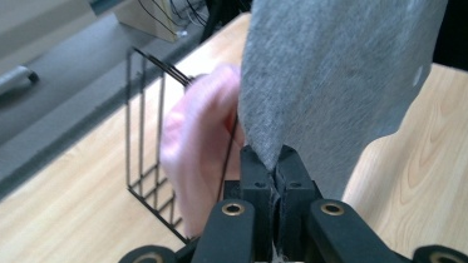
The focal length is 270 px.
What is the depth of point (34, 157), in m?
1.246
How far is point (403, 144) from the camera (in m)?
0.391
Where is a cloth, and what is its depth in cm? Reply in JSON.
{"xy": [198, 120], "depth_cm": 20.5}
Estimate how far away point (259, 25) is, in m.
0.084
